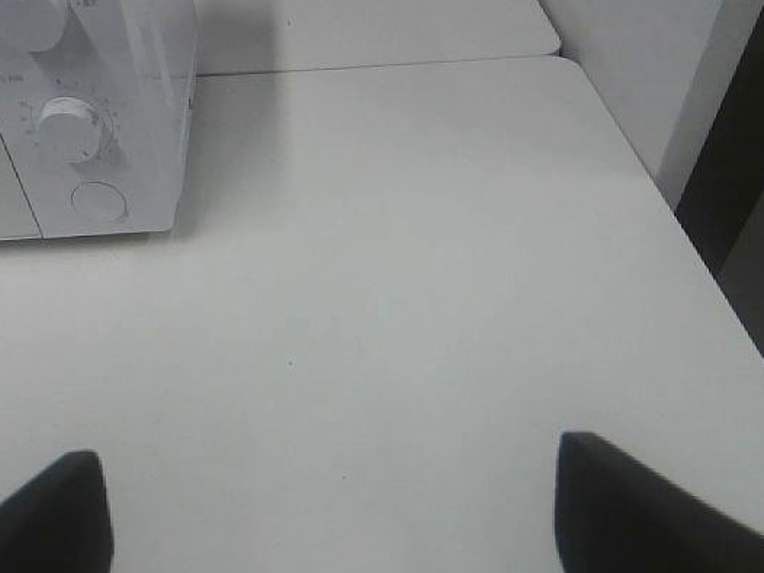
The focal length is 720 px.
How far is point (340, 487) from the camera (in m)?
0.395
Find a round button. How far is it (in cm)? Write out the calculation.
Position in the image: (98, 201)
Edges: (71, 202), (125, 202)
Apparent size = 125 - 71 = 54 px
True size ~ 3.6 cm
Depth = focal length * true size / apparent size = 720 * 3.6 / 54 = 48.0 cm
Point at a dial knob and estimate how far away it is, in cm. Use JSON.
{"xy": [31, 9], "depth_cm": 38.8}
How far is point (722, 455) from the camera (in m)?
0.415
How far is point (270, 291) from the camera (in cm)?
49.8
